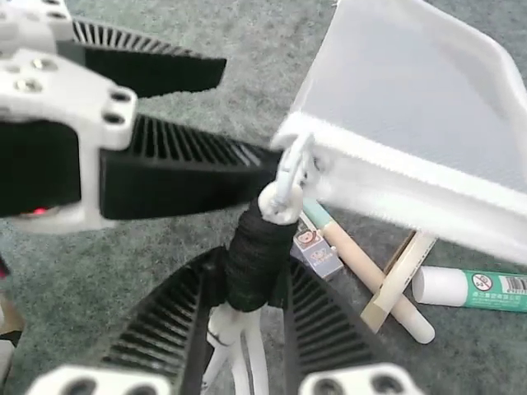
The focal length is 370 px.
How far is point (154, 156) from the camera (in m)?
0.094
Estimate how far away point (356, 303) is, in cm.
20.1
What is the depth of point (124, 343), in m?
0.084
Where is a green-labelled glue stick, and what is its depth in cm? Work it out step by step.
Location: (469, 290)
Edges: (468, 307), (471, 270)
Size in pixels = sqrt((471 - 468)^2 + (307 - 270)^2) = 37 px
Real size: about 1.9 cm
Depth = focal length * real size / size in pixels = 370 * 1.9 / 37 = 19.0 cm
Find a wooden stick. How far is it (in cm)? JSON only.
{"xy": [403, 276], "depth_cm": 19.1}
